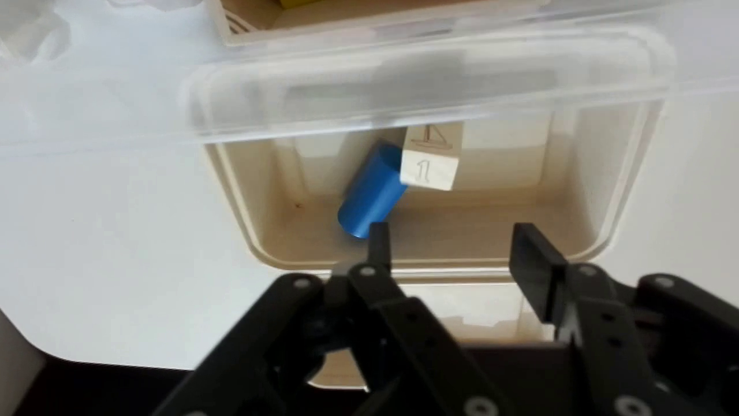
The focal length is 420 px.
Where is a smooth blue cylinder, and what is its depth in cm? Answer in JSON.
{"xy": [376, 191], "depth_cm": 28.5}
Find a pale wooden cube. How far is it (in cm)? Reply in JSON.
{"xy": [432, 146], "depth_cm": 26.6}
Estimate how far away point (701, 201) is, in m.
0.301
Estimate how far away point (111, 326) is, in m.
0.443
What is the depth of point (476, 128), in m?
0.275
